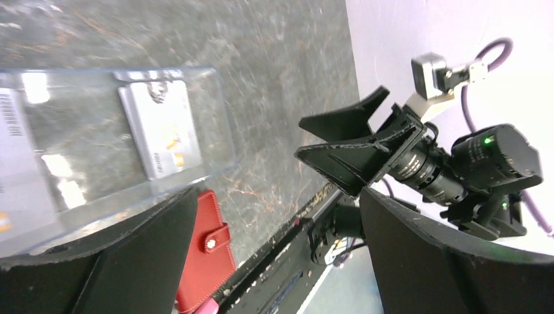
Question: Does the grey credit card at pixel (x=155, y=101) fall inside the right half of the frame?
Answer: no

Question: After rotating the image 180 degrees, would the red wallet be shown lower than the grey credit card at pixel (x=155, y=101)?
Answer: no

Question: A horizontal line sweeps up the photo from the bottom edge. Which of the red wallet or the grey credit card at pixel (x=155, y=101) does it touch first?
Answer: the red wallet

